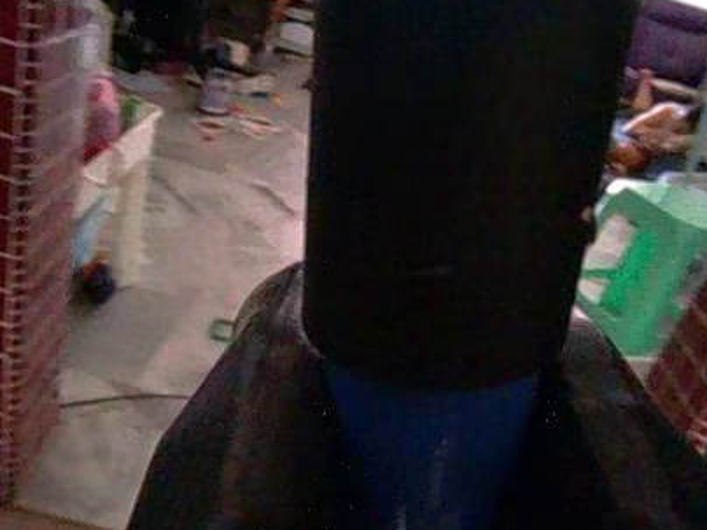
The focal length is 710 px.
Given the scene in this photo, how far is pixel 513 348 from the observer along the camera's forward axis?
0.061 m

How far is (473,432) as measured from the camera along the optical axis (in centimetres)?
6.4

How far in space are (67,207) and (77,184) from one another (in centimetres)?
4.0

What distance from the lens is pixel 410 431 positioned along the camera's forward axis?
6.4 centimetres

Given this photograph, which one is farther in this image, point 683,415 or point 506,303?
point 683,415

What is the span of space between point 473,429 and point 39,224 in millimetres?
845

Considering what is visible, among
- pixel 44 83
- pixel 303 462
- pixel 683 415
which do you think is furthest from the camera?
pixel 683 415

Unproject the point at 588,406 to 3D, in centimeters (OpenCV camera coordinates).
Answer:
(2.1, 1.3, 6.4)

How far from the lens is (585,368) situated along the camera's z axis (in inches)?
2.70

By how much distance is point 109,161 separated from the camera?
44.19 inches

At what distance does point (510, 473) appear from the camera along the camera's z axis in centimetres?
6.9

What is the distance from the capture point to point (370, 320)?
6.1cm

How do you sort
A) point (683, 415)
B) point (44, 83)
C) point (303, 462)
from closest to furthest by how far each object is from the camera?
point (303, 462) < point (44, 83) < point (683, 415)

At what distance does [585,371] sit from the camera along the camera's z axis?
68 millimetres

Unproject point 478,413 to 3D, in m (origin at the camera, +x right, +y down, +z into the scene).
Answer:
(0.011, 0.013, 0.063)

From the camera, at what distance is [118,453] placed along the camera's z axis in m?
1.091

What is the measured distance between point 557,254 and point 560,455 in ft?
0.060

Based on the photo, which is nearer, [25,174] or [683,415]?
[25,174]

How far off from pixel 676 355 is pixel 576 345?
103.6 centimetres

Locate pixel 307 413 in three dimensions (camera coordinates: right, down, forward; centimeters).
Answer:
(-0.4, 1.3, 6.2)

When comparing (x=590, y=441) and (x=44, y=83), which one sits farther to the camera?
(x=44, y=83)

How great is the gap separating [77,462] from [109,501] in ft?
0.284
